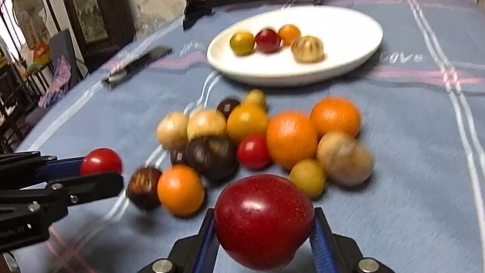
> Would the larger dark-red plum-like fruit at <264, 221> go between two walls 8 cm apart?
yep
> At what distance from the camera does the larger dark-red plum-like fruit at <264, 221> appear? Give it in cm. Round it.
Looks like 10 cm.
